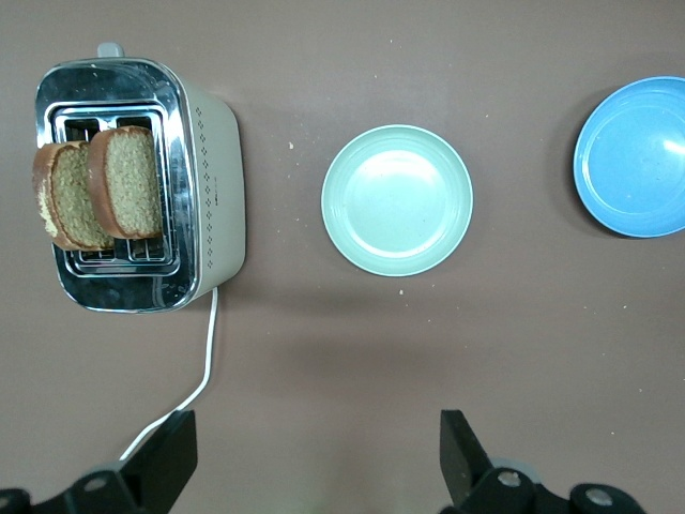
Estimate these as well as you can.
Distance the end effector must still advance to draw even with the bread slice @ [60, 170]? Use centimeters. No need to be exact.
It's 22cm.
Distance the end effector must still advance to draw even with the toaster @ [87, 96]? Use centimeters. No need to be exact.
It's 24cm.
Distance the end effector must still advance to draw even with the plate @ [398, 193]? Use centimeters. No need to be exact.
It's 41cm.
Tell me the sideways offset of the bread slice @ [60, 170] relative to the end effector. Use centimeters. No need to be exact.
Something like 25cm left.
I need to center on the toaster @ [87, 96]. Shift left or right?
Confirmed: left.
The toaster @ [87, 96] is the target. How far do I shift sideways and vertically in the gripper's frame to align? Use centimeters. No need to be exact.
You'd move 24cm left and 20cm up.
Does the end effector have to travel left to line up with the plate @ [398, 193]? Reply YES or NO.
NO.
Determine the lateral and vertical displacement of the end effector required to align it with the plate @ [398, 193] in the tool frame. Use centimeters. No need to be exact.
The gripper should go 8cm right and 12cm up.
